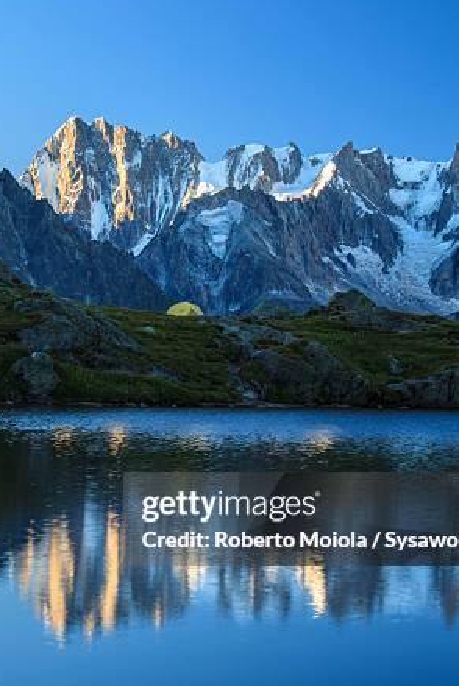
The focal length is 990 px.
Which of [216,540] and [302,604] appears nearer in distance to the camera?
[302,604]

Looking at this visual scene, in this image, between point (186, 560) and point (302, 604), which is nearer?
point (302, 604)

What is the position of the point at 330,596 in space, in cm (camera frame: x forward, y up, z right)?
(3261, -840, 333)

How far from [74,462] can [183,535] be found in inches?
956

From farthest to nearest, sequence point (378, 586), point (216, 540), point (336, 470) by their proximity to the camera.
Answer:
1. point (336, 470)
2. point (216, 540)
3. point (378, 586)

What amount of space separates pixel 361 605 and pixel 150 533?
43.1 ft

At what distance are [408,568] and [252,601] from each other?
8.86m

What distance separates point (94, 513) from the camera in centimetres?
4605

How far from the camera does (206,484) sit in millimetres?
57320

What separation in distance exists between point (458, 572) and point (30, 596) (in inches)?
652

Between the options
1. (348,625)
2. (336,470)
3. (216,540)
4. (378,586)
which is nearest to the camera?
(348,625)

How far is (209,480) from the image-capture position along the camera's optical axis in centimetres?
5876

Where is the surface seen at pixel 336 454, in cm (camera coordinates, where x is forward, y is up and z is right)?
(7837, -887, 847)

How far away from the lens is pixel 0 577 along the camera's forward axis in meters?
32.9

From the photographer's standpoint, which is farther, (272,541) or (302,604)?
(272,541)

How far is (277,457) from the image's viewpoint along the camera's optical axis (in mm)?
73456

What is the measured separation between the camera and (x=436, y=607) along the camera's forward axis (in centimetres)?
3209

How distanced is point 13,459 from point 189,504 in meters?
18.9

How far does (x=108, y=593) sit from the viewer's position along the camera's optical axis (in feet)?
104

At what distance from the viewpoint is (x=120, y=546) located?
39.0m

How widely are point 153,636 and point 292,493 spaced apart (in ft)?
103

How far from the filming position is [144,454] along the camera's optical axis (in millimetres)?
72074

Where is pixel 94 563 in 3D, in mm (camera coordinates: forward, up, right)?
(35440, -8005, -4887)
